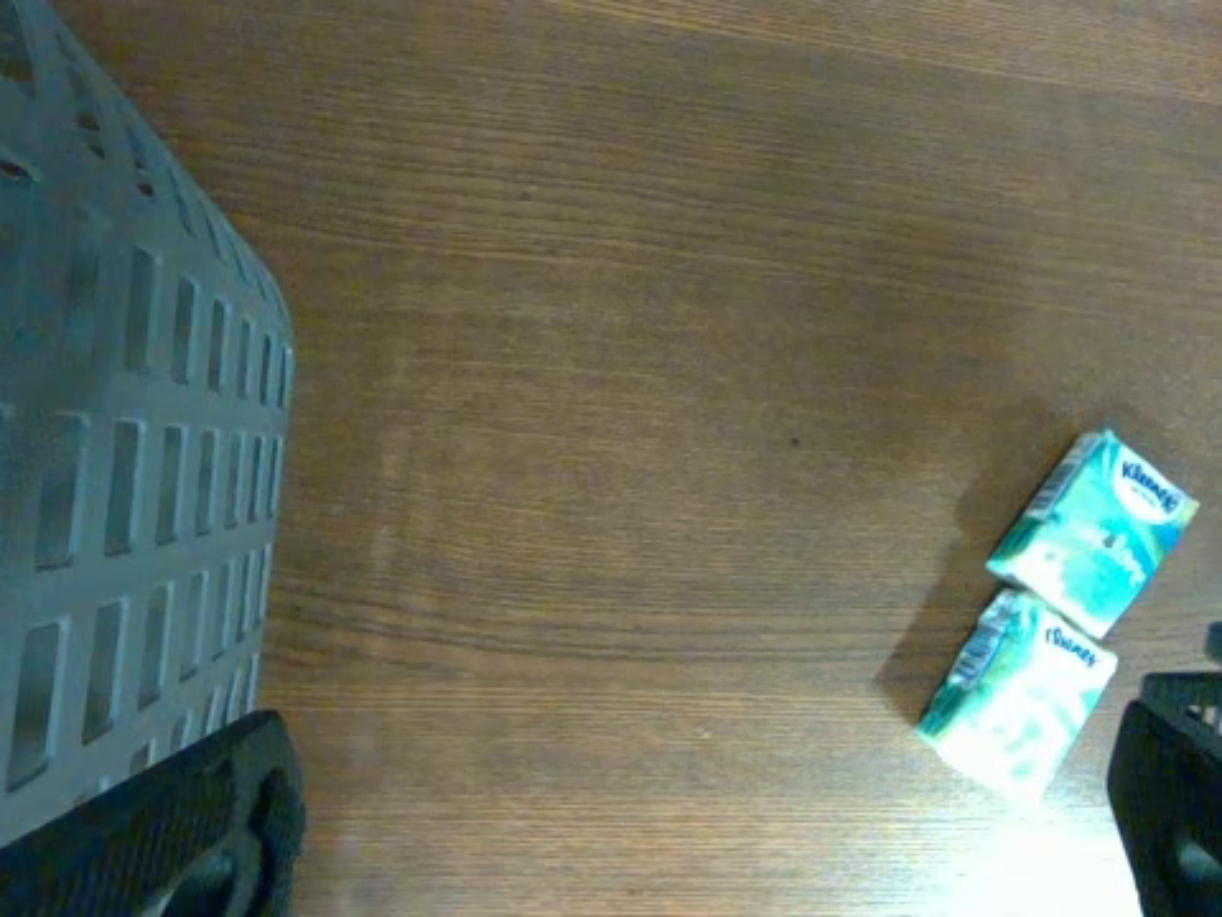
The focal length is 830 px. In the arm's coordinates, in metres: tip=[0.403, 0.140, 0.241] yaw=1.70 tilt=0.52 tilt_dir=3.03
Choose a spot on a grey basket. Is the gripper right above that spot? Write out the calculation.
Grey basket: pixel (47, 459)
Going straight down, the gripper lands at: (625, 567)
Error right in the picture ~ -0.105 m
Error up in the picture ~ 0.034 m
Picture right, in the arm's axes = (cos(yaw), sin(yaw)) = (cos(1.70), sin(1.70)) = (-0.129, 0.992)
Picture up, in the arm's axes = (-sin(yaw), cos(yaw)) = (-0.992, -0.129)
Move = error right * picture right + error up * picture up = -0.105 * (-0.129, 0.992) + 0.034 * (-0.992, -0.129) = (-0.020, -0.109) m
New position = tip + move = (0.403, 0.140) + (-0.020, -0.109) = (0.383, 0.031) m
Length of the move = sqrt((-0.020)**2 + (-0.109)**2) = 0.111 m
Lined up (within 0.02 m)? 0.111 >= 0.02, so no
